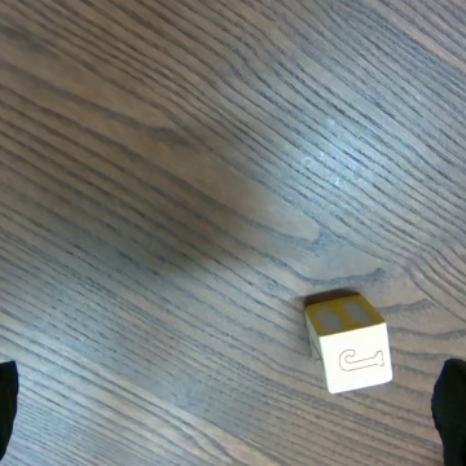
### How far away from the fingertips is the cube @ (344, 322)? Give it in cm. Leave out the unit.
11.0

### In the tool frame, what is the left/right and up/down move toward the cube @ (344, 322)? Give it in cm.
right by 6.1, then down by 4.6

